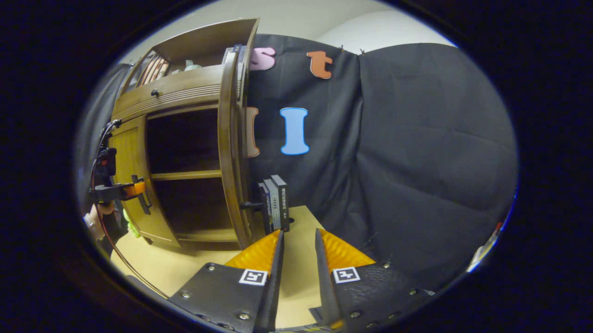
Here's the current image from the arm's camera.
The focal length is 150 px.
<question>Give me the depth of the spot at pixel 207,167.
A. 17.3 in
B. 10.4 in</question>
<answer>A.</answer>
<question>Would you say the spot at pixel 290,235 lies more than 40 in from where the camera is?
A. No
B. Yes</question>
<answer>A.</answer>
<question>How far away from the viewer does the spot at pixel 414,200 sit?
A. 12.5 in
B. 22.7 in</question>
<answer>B.</answer>
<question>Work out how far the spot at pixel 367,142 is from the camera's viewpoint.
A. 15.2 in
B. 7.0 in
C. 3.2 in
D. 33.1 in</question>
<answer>D.</answer>
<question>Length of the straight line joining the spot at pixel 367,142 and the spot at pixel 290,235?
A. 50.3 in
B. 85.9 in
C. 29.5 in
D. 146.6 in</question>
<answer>C.</answer>
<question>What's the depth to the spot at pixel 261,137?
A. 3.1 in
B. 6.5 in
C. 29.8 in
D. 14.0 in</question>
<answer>C.</answer>
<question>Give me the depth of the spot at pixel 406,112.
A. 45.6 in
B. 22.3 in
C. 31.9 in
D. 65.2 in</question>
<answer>B.</answer>
